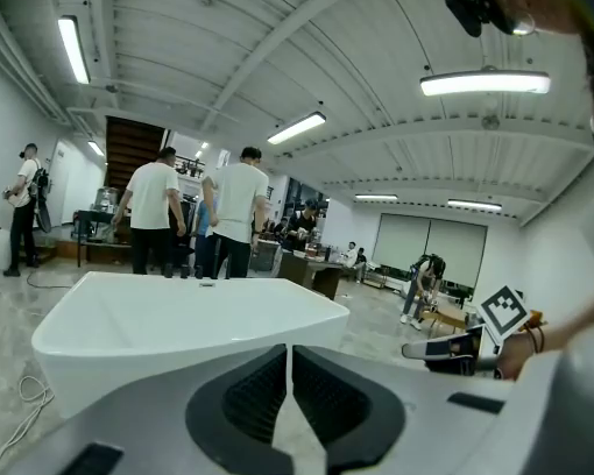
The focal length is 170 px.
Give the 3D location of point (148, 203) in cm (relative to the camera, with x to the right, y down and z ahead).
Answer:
(-141.4, -37.2, 137.9)

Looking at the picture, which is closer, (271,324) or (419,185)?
(271,324)

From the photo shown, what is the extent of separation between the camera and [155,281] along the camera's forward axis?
0.831 metres

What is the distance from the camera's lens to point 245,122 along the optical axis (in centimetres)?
297.1

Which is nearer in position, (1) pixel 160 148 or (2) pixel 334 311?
(2) pixel 334 311

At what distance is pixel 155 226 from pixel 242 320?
4.806 ft

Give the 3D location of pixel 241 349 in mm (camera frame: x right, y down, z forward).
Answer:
(-197, 401, 535)

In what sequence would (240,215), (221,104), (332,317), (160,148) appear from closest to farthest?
1. (332,317)
2. (240,215)
3. (221,104)
4. (160,148)

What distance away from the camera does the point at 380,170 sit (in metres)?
3.935

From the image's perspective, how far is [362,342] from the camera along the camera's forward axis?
1706 millimetres

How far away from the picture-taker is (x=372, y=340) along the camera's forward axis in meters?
1.786

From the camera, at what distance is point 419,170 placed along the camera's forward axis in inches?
130.89

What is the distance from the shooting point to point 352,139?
284.0 cm

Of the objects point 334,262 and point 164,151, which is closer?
point 164,151

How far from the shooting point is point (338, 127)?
109.41 inches

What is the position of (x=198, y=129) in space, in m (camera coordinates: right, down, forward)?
(-1.926, -2.230, 3.024)

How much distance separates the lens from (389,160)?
132.04 inches

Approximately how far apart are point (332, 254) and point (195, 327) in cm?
200.8

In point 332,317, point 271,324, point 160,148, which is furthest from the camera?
point 160,148

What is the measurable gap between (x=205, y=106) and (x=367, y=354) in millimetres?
3971

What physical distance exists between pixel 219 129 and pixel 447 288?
7.298 meters

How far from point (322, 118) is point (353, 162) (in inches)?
78.00

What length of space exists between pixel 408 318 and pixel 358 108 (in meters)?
3.421
